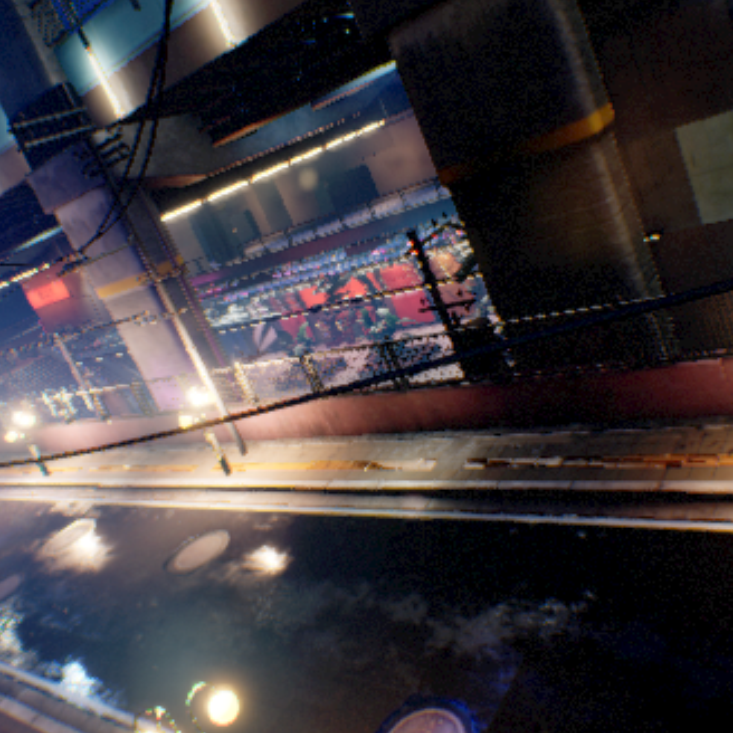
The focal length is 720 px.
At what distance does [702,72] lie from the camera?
757 inches

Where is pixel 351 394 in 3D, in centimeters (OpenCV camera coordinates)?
(-36, 59, 1643)

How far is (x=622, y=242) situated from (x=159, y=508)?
1277cm

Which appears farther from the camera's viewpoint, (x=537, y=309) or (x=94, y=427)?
(x=94, y=427)

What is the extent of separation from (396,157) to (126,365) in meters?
29.8

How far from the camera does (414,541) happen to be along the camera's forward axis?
1251 centimetres

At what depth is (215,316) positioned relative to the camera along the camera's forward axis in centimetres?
5242

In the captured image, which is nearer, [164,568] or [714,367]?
[714,367]

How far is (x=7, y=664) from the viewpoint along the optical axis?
14256 millimetres

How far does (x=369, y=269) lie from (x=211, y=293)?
1577cm

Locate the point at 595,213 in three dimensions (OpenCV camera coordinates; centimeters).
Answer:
(417, -284, 1300)

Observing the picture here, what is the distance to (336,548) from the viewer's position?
13.3 m

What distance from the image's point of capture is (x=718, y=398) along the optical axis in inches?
461

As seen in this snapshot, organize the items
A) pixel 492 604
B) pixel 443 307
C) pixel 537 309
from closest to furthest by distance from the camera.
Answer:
pixel 492 604
pixel 537 309
pixel 443 307

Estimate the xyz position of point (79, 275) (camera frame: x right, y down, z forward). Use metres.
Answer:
(-22.82, -7.30, 55.77)

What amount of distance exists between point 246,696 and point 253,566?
344 centimetres

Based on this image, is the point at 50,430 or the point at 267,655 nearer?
the point at 267,655

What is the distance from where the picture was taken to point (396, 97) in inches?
1317

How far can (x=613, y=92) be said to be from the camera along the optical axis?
20.7 m

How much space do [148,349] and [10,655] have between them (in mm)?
10836

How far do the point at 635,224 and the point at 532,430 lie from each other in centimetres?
444

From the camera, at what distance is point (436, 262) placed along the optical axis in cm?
4152

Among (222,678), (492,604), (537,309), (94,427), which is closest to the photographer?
(492,604)
